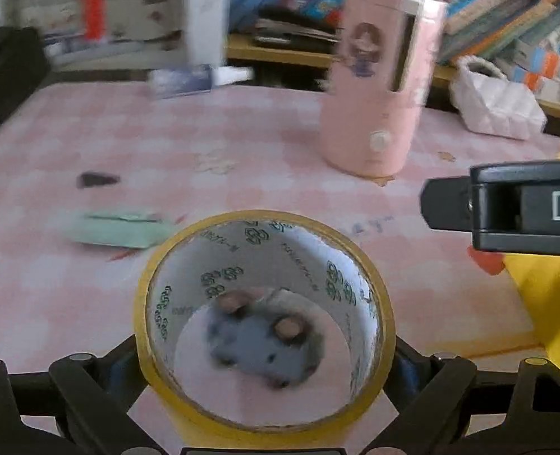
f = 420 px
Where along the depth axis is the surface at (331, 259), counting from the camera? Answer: The surface at (331, 259) sits 14.2 cm from the camera.
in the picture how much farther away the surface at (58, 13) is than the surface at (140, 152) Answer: The extra depth of the surface at (58, 13) over the surface at (140, 152) is 18.1 cm.
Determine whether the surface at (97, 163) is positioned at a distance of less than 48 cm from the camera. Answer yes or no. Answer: Yes
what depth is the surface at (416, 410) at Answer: The depth at the surface at (416, 410) is 7.4 cm.
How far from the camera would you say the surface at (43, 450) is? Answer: The estimated depth of the surface at (43, 450) from the camera is 5.5 cm.
